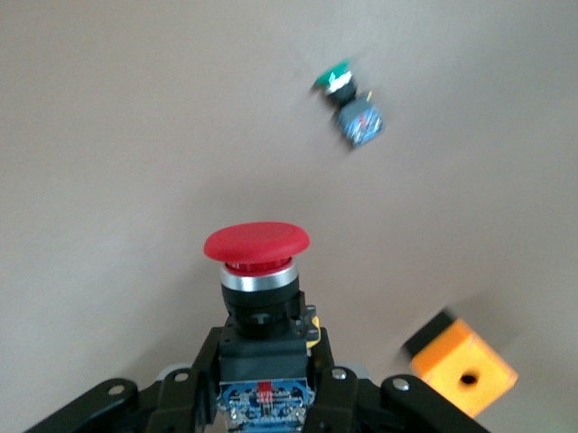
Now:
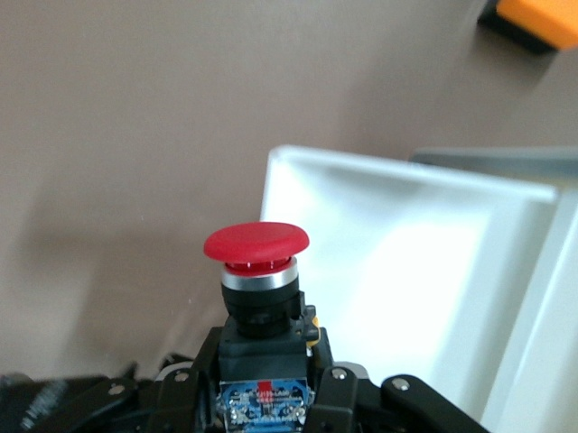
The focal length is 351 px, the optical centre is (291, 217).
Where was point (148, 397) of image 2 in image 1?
on the gripper
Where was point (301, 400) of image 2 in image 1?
moved
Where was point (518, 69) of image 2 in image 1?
hidden
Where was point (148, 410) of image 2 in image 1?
on the gripper
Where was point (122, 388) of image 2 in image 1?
on the gripper
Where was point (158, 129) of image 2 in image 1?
[124, 348]
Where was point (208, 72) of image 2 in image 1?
[179, 321]
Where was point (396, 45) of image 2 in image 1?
[334, 345]
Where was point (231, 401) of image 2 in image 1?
moved
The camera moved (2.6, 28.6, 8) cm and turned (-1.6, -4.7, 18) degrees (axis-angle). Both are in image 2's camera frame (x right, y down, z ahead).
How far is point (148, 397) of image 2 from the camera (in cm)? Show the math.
Same point in image 1: it moves with the camera, so can't triangulate
Depth by eye ≈ 11.2 cm
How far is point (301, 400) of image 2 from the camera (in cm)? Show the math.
Same point in image 1: it moved, so can't triangulate
Depth by eye ≈ 13.2 cm
